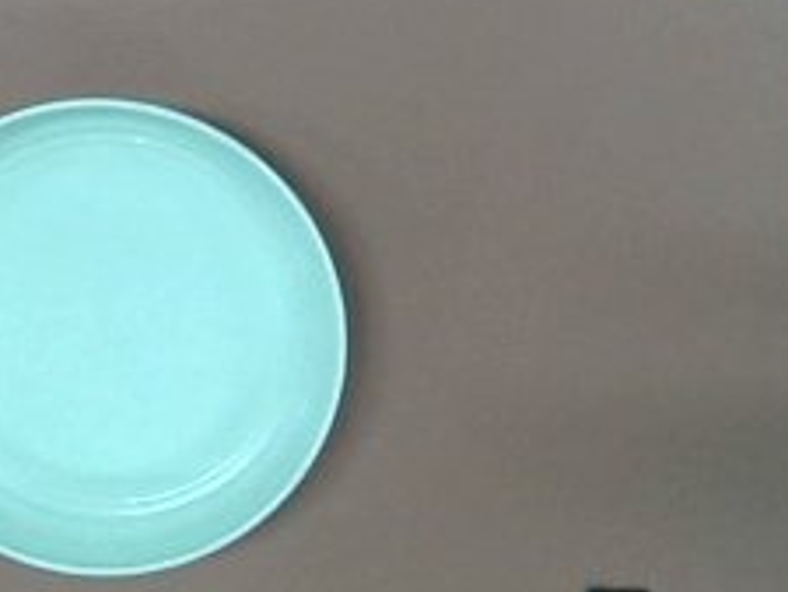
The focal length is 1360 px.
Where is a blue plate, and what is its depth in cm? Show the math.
Location: (103, 313)
Opposite edges: (101, 99), (101, 572)
Span in the image = 572 - 99 = 473 px
True span ~ 19.8 cm
Distance = focal length * true span / span in the image = 1360 * 19.8 / 473 = 56.9 cm
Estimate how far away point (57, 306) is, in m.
0.565
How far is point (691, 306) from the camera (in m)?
0.562
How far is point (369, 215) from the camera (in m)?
0.561
